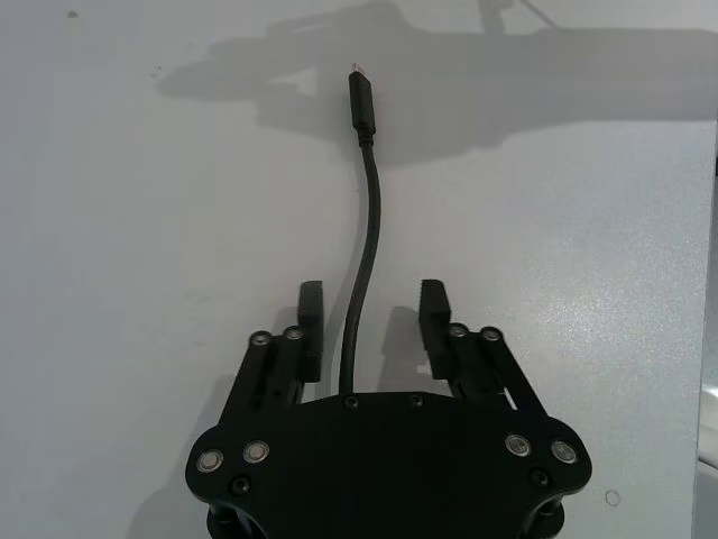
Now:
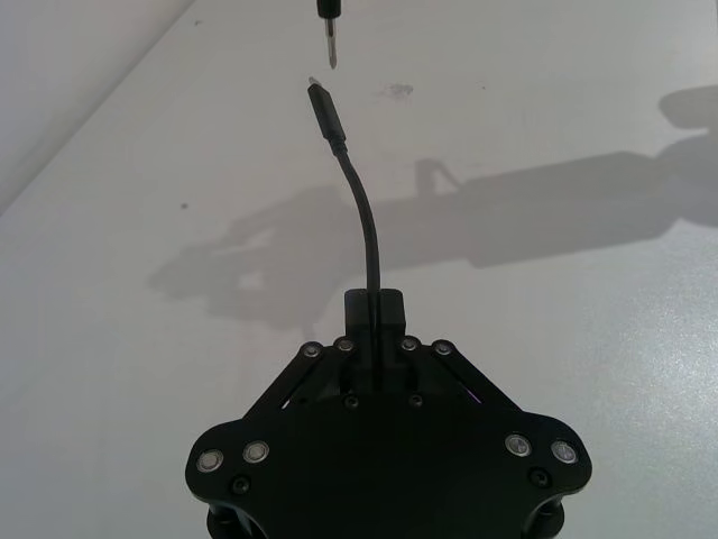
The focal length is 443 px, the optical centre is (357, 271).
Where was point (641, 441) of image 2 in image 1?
[611, 351]
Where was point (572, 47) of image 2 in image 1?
out of view
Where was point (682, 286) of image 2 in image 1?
[673, 201]
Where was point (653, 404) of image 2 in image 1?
[628, 316]
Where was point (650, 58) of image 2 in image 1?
out of view
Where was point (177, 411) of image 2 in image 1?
[66, 272]
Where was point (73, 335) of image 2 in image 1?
out of view
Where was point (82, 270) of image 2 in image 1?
out of view
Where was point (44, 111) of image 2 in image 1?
out of view
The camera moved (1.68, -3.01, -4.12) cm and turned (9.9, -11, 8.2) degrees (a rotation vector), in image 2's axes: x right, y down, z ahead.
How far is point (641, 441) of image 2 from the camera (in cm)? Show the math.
Same point in image 1: (611, 351)
Lens distortion: small
Corrected for the turn = (611, 351) rotated by (-9.9, 11, -8.2) degrees = (773, 400)
Parallax in x = 773 - 641 = 132 px
Pixels from centre = 773 - 357 = 416 px
Depth = (focal length * move right - pixels from centre * move ahead) / parallax = (443 * 1.68 - 416 * (-4.12)) / 132 = (744.24 - (-1713.92)) / 132 = 2458.16 / 132 = 18.6 cm
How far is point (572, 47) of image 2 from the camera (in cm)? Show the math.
Same point in image 1: out of view, so can't triangulate
Depth by eye ≈ 33.0 cm
